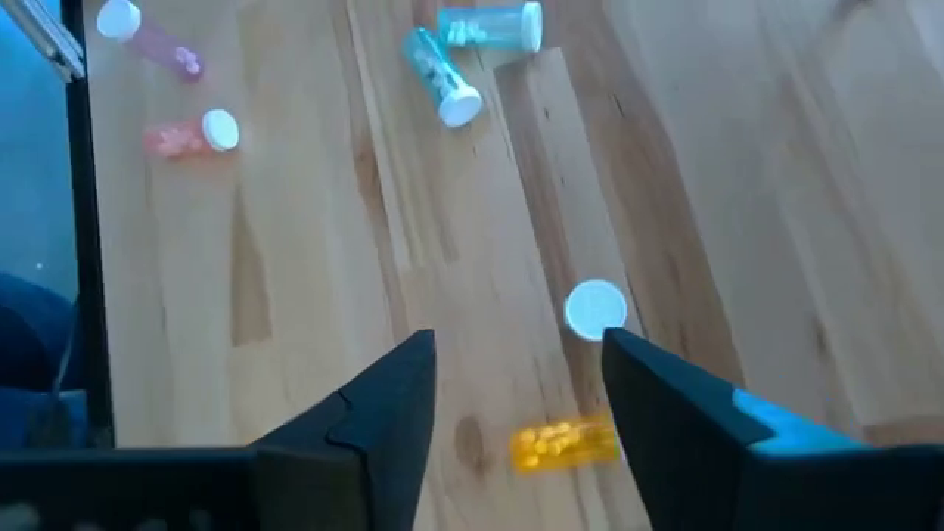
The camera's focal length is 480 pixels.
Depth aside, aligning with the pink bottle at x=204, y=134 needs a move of 20.4 centimetres to the left and 2.5 centimetres up.
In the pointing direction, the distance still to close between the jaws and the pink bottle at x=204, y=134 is 24.6 centimetres.
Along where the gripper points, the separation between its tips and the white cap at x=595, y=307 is 9.5 centimetres.
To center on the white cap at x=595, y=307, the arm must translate right.
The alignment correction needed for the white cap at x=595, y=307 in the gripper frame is 3.9 centimetres to the right and 3.5 centimetres down.
